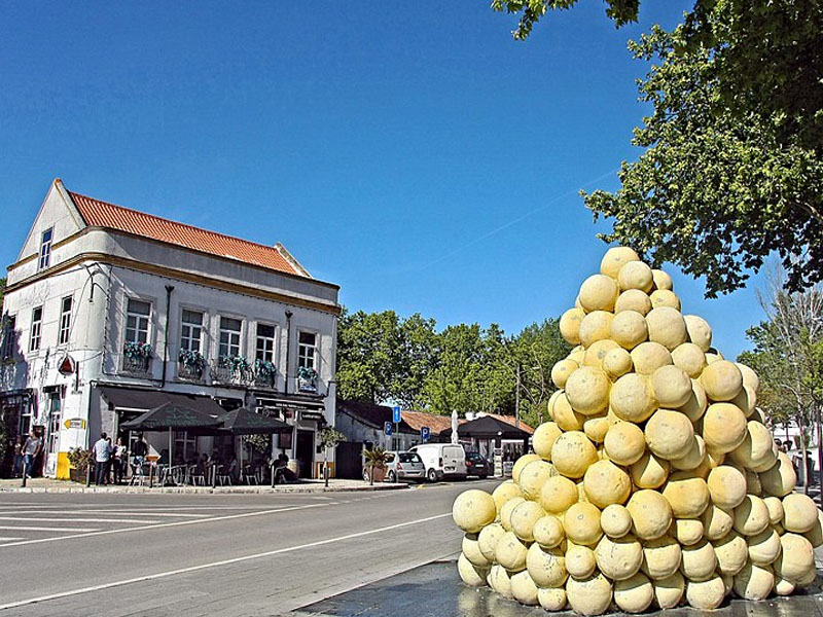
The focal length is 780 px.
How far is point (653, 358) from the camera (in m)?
5.637
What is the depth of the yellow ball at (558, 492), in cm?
554.7
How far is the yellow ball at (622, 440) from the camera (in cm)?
533.2
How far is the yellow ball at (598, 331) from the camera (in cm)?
609.8
